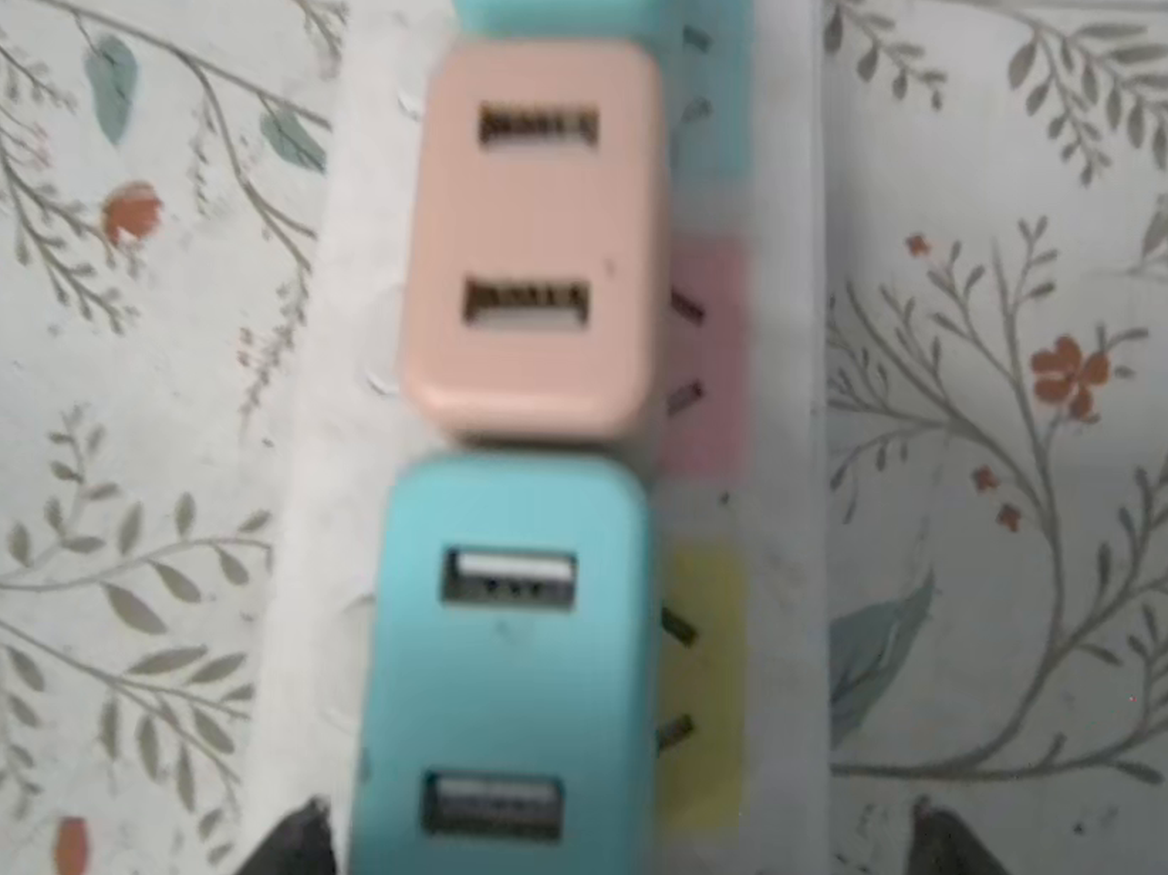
Ranking the objects by how close they appear to the image's bottom edge, closest first, does the pink socket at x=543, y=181 rank above the white power strip? -> No.
Answer true or false: the pink socket is to the left of the white power strip. -> True.
